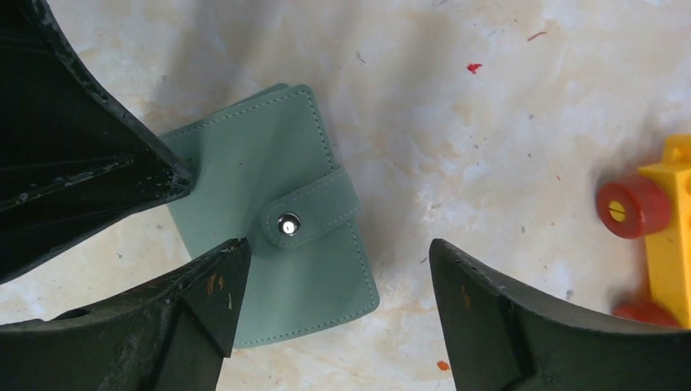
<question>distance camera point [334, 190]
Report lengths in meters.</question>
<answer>Close to 0.149 m.</answer>
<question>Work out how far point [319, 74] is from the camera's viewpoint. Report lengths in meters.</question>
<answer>0.159 m, roughly.</answer>
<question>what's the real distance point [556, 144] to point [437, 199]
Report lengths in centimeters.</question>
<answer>Just about 6.1 cm.</answer>
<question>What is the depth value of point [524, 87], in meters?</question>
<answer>Estimated at 0.161 m.</answer>
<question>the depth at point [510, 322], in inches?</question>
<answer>Looks like 3.1 in.</answer>
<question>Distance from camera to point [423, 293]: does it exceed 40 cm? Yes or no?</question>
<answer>no</answer>
